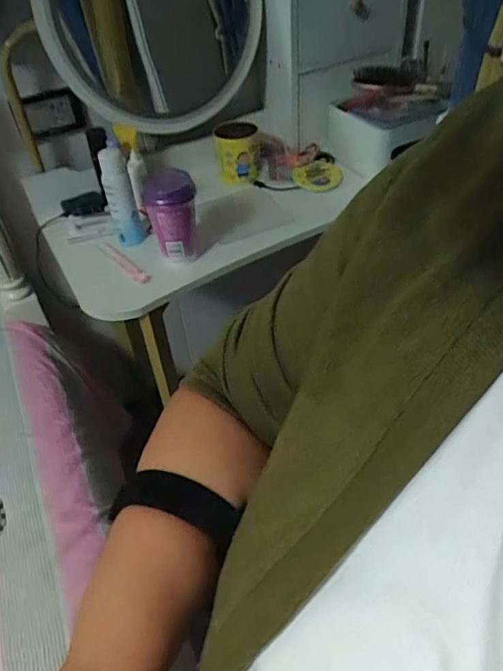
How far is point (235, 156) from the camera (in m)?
0.998
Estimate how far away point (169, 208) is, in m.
0.774
